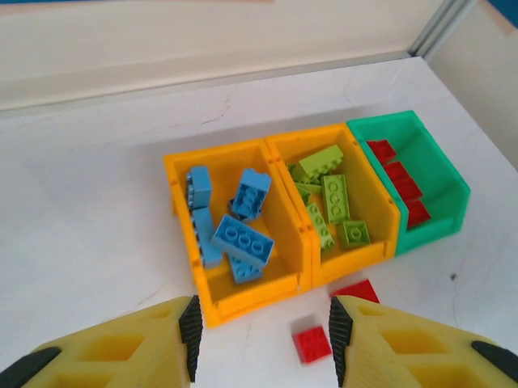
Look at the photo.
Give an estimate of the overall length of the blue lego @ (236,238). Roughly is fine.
6 cm
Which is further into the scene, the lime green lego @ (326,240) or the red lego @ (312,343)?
the lime green lego
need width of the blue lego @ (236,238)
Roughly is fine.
4 cm
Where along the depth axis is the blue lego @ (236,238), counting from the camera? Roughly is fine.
35 cm
